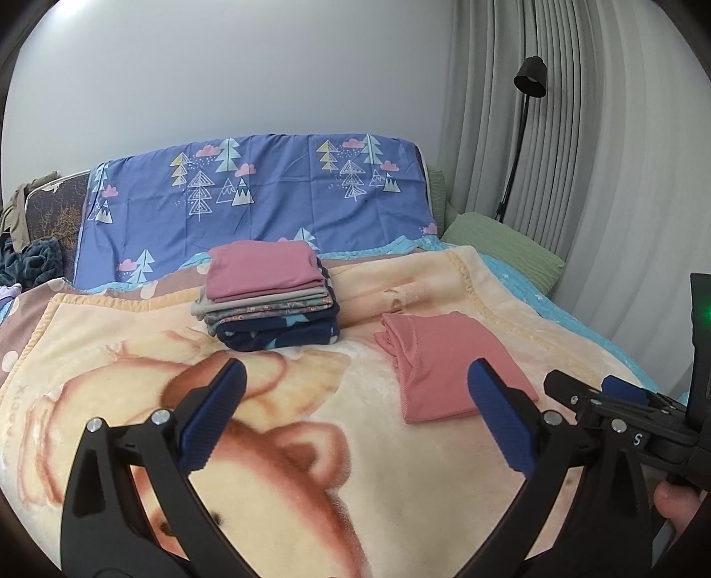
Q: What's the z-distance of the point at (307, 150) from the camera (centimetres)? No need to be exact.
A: That's 99 centimetres.
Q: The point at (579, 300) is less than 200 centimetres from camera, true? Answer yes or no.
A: Yes.
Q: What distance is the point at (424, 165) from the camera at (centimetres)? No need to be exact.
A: 116 centimetres or so.
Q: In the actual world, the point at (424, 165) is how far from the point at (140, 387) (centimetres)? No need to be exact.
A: That's roughly 129 centimetres.
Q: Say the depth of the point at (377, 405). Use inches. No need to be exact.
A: Estimated at 13 inches.
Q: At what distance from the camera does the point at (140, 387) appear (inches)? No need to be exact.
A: I'd estimate 11 inches.
